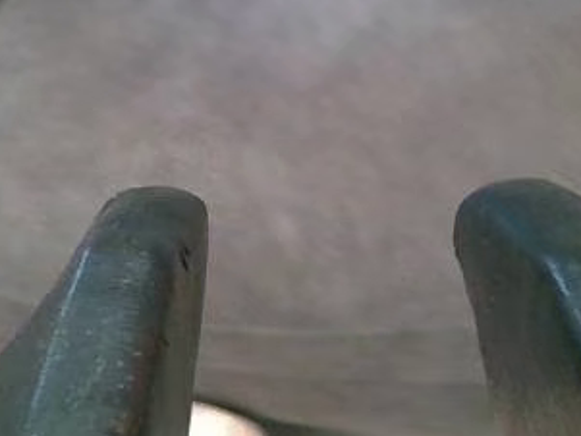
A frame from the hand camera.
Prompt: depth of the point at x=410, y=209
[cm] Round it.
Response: About 39 centimetres from the camera.

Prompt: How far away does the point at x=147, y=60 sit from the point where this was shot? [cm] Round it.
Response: That's 47 centimetres.

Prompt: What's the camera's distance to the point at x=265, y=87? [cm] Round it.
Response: The depth is 43 centimetres.

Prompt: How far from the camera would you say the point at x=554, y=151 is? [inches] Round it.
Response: Maybe 15 inches.

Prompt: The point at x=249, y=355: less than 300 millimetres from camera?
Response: nope

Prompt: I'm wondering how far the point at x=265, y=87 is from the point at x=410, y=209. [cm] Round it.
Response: It comes to 11 centimetres.

